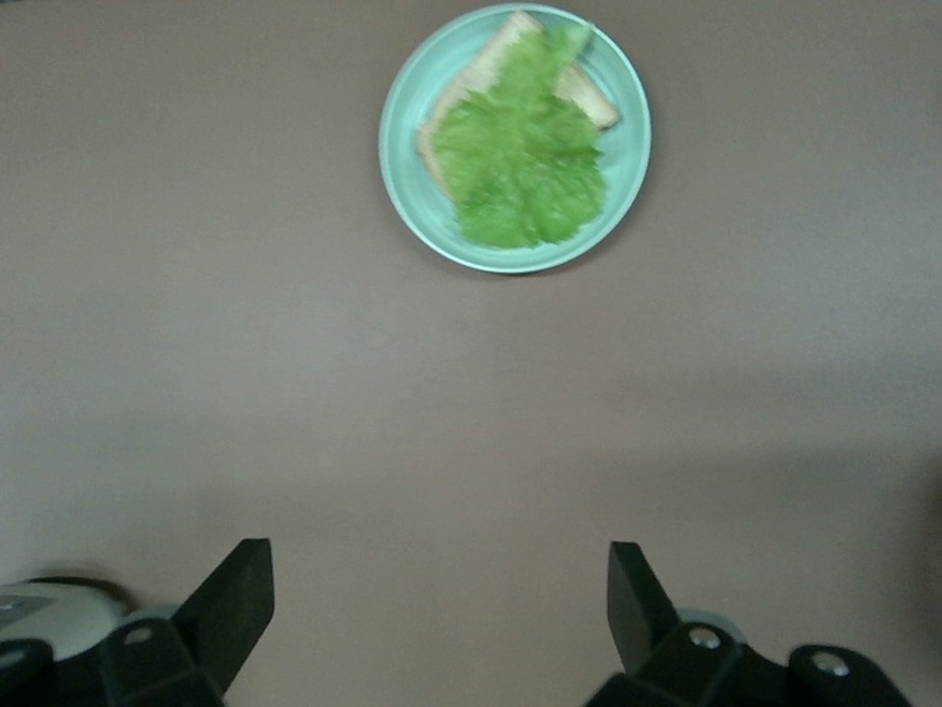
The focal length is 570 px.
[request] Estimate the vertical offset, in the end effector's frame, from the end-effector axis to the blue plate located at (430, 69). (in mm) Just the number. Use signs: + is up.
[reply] 258
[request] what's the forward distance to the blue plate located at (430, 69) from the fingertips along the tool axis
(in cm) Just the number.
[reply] 29.0
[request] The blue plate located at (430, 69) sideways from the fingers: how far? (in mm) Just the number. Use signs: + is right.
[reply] -24
